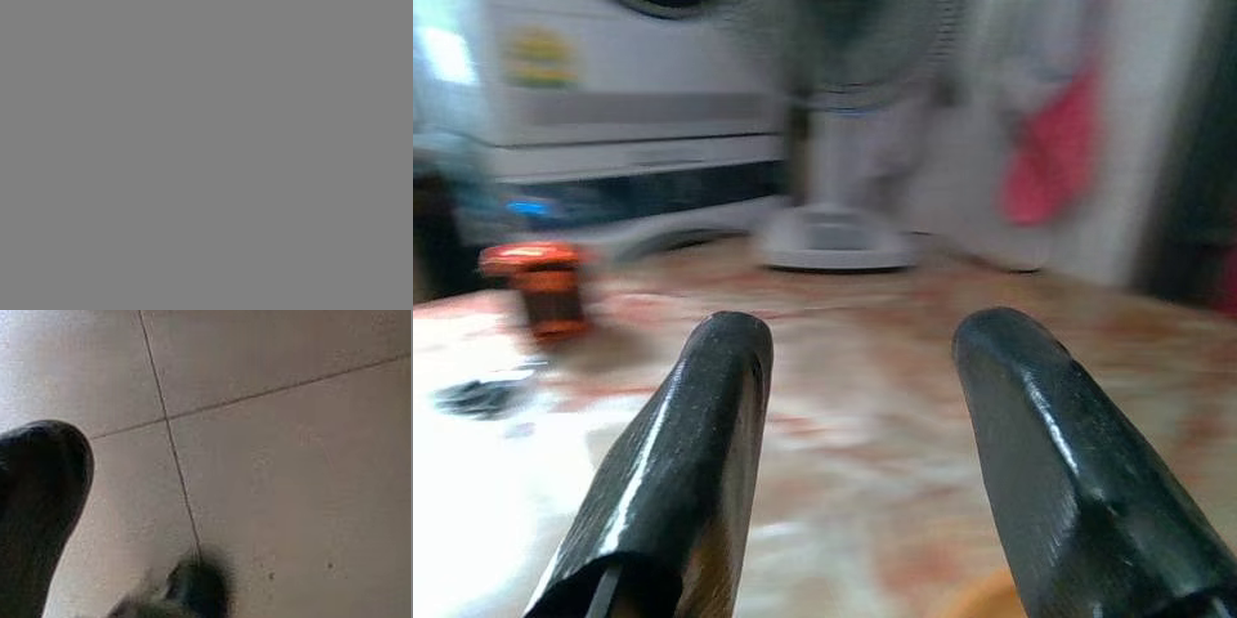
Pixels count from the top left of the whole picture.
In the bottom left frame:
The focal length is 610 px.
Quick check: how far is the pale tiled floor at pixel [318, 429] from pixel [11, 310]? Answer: About 35.0cm.
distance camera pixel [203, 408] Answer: About 63.8cm.
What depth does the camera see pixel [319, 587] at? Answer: About 64.5cm.
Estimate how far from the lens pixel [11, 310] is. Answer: About 63.7cm.
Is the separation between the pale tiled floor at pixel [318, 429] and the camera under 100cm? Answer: Yes.
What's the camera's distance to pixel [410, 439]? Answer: About 63.8cm.
